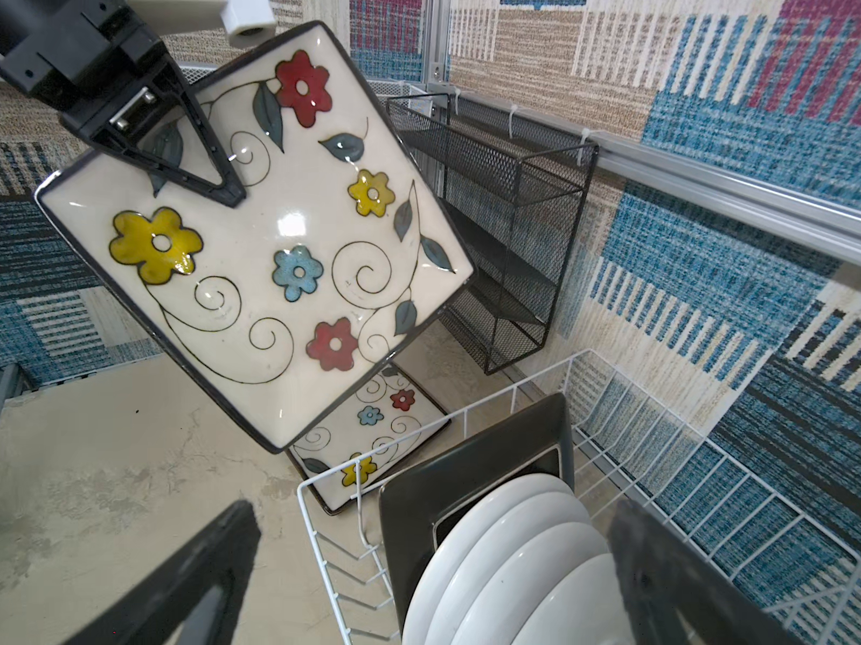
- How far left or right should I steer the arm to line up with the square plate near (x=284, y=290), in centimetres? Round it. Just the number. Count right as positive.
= -11
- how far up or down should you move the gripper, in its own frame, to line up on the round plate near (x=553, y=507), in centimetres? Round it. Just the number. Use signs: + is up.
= -17
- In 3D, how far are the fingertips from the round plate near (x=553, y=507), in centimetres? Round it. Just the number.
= 24
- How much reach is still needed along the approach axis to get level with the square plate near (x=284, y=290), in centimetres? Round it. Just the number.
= 19
